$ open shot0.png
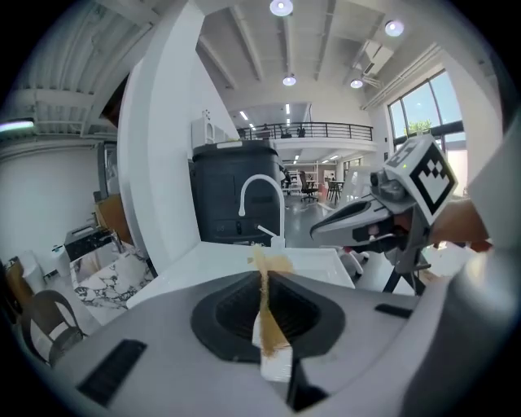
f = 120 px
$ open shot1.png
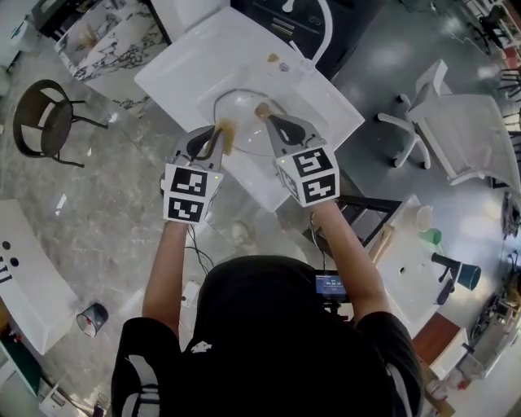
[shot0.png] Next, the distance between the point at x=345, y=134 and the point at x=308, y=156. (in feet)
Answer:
7.0 feet.
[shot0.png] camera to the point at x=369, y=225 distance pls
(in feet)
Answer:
0.4 feet.
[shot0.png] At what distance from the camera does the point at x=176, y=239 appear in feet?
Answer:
1.7 feet.
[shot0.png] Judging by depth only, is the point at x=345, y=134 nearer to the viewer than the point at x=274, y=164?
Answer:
No.
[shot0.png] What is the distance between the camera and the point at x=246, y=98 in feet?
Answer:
15.5 feet.
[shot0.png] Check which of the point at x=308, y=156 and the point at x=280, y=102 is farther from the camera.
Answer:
The point at x=308, y=156.
